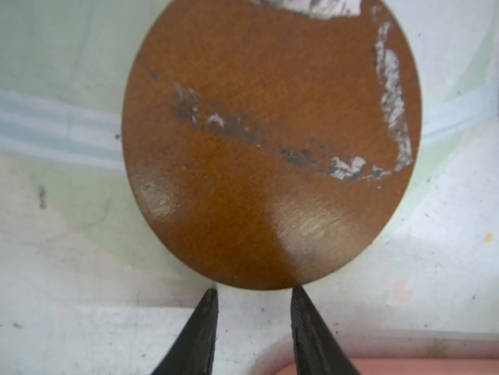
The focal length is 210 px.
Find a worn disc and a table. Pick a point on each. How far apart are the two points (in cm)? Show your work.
Worn disc: pixel (271, 146), depth ≈ 7.4 cm
Table: pixel (61, 308), depth ≈ 8.5 cm
Offset across the image ≈ 10.4 cm
Depth offset = 8.5 - 7.4 = 1.1 cm
Distance = √(offset across the image² + depth offset²) = √(10.4² + 1.1²) = 10.5 cm
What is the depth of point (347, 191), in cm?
8.3
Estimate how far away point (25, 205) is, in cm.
7.4
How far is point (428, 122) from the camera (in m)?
0.095
